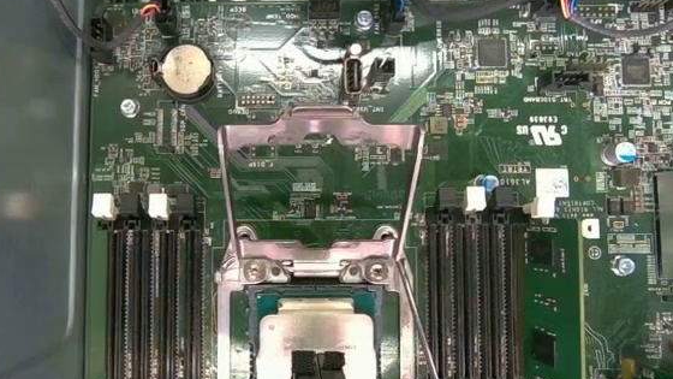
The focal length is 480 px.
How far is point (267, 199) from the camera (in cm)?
18.9
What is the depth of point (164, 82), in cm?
18.8
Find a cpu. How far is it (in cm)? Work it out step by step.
Position in the image: (313, 317)
Opposite edges: (257, 349), (373, 346)
Size in the image = sqrt((373 - 257)**2 + (349 - 346)**2) = 116 px
True size ~ 4.3 cm
Distance = focal length * true size / size in the image = 480 * 4.3 / 116 = 17.8 cm
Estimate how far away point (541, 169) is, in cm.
18.8
